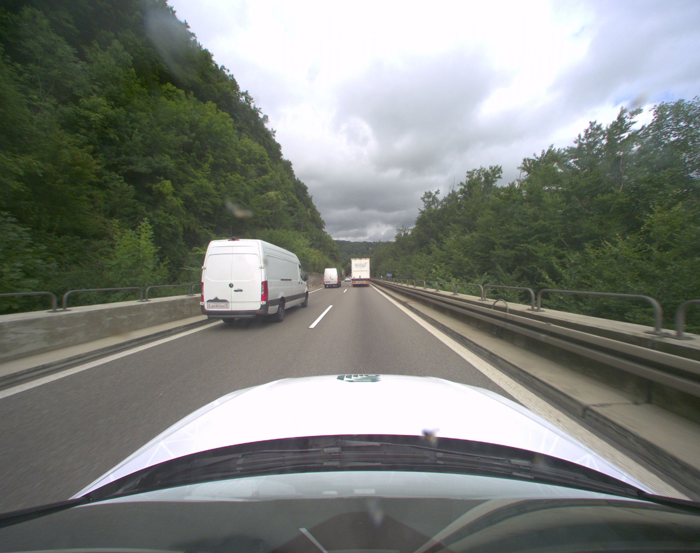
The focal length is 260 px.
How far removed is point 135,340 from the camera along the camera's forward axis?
6.04m

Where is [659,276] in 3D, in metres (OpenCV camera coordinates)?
(9.25, 0.05, 7.96)

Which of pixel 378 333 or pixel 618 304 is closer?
pixel 378 333

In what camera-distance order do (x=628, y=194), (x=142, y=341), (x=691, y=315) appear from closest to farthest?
1. (x=142, y=341)
2. (x=691, y=315)
3. (x=628, y=194)

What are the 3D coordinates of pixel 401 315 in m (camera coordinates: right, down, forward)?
(1.79, 1.51, 9.97)

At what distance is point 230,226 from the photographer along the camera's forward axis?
108 feet

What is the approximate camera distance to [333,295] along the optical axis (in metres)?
20.7

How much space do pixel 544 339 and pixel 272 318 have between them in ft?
22.1

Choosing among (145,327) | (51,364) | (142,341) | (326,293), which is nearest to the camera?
(51,364)

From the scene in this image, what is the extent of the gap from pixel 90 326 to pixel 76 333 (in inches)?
10.5

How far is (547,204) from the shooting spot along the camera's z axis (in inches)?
629

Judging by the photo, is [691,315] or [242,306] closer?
[242,306]

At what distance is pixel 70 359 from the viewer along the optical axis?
15.2 feet

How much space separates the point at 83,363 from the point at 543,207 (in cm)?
2390

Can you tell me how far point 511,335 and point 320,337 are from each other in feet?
14.0

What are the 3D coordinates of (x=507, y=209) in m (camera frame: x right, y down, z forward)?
(13.28, -5.58, 22.76)

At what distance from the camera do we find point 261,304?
6.95 meters

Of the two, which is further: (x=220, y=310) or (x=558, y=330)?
(x=220, y=310)

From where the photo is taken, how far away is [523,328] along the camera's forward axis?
462 centimetres

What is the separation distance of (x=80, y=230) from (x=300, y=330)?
14328 millimetres

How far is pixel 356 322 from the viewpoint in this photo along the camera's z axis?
27.9 ft

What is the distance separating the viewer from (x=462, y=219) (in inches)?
1313

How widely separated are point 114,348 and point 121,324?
1.14 metres
